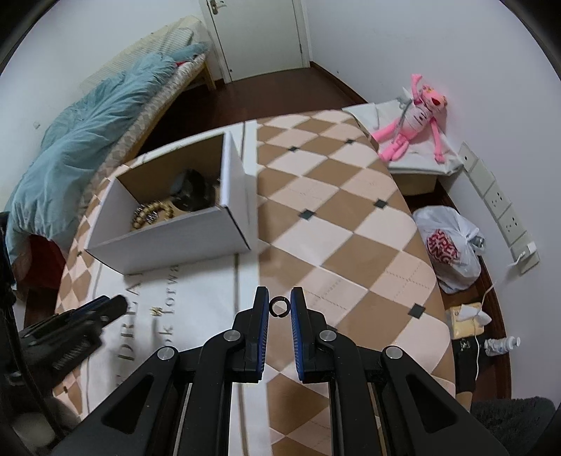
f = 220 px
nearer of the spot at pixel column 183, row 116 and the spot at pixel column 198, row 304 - The spot at pixel column 198, row 304
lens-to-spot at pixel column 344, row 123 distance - 0.31 metres
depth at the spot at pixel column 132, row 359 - 0.17 metres
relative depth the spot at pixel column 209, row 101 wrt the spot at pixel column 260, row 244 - 1.37 metres
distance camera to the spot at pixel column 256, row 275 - 0.20 metres
